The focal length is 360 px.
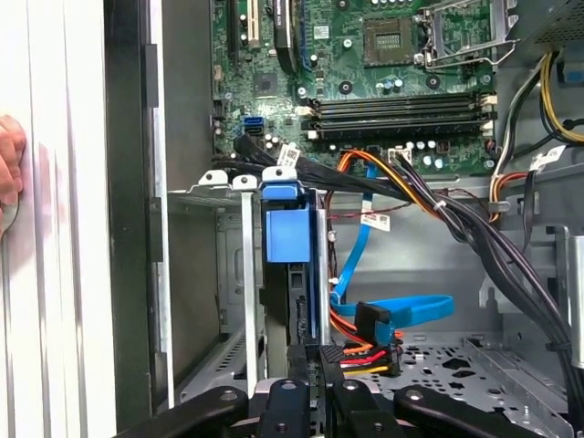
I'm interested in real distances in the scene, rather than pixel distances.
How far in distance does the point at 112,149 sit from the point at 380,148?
0.693 ft

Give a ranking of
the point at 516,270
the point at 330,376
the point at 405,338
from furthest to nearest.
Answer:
1. the point at 405,338
2. the point at 516,270
3. the point at 330,376

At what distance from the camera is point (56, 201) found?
36.6cm

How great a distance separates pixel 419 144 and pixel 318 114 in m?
0.09

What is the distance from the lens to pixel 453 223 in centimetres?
25.1

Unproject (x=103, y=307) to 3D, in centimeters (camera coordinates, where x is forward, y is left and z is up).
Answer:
(36.0, 18.6, -8.5)

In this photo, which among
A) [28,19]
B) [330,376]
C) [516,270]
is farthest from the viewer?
[28,19]

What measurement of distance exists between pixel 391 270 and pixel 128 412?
0.780 feet

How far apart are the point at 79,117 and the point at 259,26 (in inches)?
7.99

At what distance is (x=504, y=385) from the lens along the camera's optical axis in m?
0.23

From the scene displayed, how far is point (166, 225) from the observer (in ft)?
0.58

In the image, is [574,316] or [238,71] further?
[238,71]

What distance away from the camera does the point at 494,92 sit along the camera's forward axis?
0.31 metres

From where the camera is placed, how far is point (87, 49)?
1.193 feet

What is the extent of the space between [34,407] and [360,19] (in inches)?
19.46

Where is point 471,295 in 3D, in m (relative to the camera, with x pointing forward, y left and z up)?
(0.323, -0.163, -0.065)

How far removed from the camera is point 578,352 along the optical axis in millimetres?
164

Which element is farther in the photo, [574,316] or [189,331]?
[189,331]

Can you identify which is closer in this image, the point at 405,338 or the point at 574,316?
the point at 574,316

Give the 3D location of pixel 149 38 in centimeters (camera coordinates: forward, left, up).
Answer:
(17.8, 7.0, 9.2)

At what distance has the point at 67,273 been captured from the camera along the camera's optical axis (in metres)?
0.36

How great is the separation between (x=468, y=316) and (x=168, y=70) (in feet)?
1.03

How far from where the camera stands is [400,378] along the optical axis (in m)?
0.26
